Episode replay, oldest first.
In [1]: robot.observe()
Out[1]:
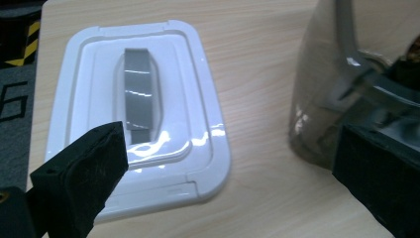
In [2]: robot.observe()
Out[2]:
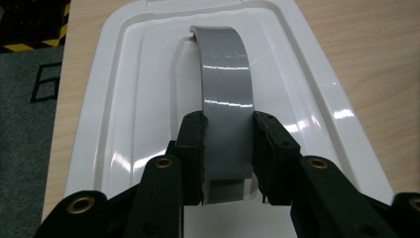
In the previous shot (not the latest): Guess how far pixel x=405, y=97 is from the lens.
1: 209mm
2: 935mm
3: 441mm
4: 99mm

4

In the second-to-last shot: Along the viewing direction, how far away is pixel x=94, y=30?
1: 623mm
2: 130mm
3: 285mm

3

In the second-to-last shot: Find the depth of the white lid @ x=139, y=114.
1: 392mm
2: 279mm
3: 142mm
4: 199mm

4

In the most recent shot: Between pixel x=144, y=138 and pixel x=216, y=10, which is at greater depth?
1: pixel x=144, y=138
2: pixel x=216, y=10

2

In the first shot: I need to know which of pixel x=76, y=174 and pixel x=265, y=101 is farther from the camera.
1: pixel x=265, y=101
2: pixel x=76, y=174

1

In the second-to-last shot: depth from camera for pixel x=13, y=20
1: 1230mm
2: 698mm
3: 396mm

1

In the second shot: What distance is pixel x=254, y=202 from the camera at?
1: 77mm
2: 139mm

2

